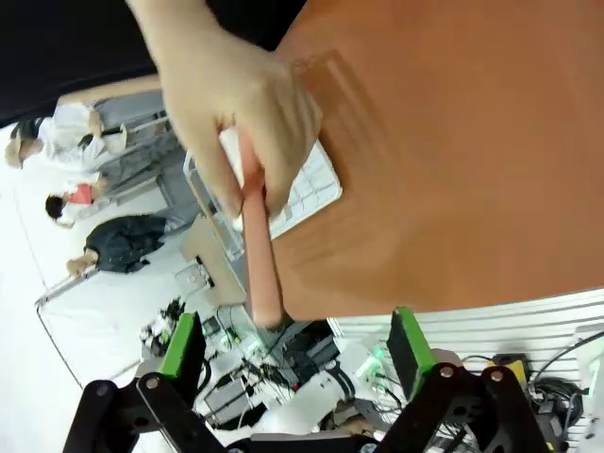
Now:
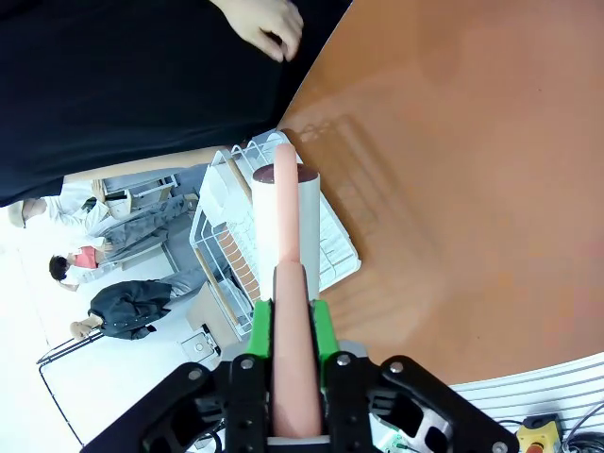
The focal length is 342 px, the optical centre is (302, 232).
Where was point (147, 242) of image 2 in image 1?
[142, 176]
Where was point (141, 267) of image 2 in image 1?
[135, 202]
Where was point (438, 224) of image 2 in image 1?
[413, 156]
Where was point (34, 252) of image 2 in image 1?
[31, 193]
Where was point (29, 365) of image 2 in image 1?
[27, 308]
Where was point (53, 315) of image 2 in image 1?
[49, 254]
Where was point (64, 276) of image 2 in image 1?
[60, 214]
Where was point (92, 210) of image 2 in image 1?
[88, 147]
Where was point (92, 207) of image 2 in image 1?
[89, 143]
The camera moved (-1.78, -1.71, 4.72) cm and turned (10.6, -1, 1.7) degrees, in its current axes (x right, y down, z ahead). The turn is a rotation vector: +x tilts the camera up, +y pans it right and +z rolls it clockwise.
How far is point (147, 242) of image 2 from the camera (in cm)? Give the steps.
In image 1: (142, 176)
Lens distortion: too large to triangulate
Depth by eye ~ 395.8 cm
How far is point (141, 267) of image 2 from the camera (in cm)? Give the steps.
In image 1: (135, 202)
Lens distortion: too large to triangulate
Depth by eye ~ 470.4 cm
